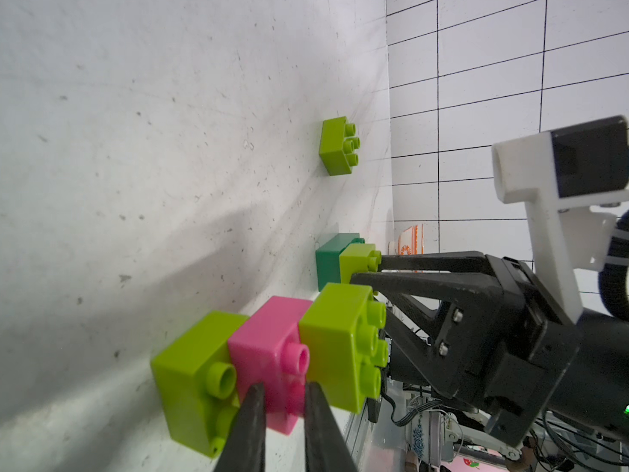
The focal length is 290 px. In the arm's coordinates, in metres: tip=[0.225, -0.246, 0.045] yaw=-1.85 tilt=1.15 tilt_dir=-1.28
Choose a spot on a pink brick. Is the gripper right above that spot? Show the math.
Pink brick: at (265, 343)
Going straight down, the gripper lands at: (272, 394)
Offset right in the image ≈ -0.005 m
Offset up in the image ≈ 0.017 m
Image right, in the arm's axes = (cos(yaw), sin(yaw)) = (cos(-1.85), sin(-1.85)) = (-0.276, -0.961)
Image up, in the arm's axes = (-sin(yaw), cos(yaw)) = (0.961, -0.276)
Move = offset right × image right + offset up × image up = -0.005 × (-0.276, -0.961) + 0.017 × (0.961, -0.276) = (0.018, 0.000) m
New position = tip + move = (0.225, -0.246) + (0.018, 0.000) = (0.243, -0.246) m
Length of the move = √(0.018² + 0.000²) = 0.018 m
Lined up (within 0.02 m)? 0.018 < 0.02, so yes
